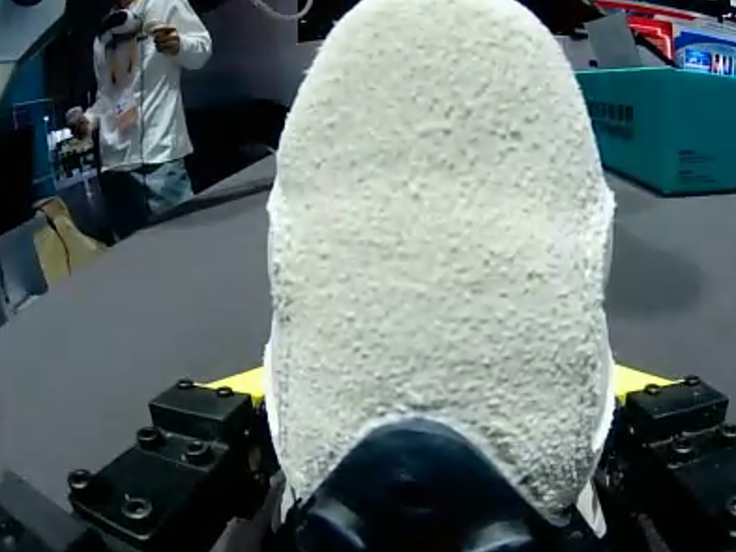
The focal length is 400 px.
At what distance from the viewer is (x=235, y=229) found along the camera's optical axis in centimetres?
39.6

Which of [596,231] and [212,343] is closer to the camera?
[596,231]

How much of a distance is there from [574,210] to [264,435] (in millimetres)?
86

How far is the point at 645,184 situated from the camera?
0.366 m

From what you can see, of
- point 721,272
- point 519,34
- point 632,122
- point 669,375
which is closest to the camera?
point 519,34

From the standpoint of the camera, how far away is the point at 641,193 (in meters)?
0.347

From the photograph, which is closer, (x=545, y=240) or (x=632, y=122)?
(x=545, y=240)

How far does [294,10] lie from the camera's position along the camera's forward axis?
2252mm

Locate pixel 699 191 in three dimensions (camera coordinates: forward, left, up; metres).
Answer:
(0.316, -0.360, 0.082)

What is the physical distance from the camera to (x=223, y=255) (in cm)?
32.7

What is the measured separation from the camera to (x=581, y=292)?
0.061 meters

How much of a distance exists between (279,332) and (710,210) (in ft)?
1.338

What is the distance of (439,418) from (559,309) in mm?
27

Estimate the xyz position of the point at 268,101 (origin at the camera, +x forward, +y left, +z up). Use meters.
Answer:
(2.497, 0.723, 1.163)

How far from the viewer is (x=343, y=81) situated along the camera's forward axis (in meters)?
0.065

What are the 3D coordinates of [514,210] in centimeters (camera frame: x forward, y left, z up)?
(6.2, -2.4, 1.1)

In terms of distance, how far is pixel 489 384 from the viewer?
0.202 feet

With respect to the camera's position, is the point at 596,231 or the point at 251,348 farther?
the point at 251,348

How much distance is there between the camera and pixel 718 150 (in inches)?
11.45

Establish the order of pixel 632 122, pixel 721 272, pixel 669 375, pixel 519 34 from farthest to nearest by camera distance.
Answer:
pixel 632 122 → pixel 721 272 → pixel 669 375 → pixel 519 34

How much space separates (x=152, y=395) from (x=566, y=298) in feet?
0.599

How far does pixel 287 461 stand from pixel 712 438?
0.283 ft
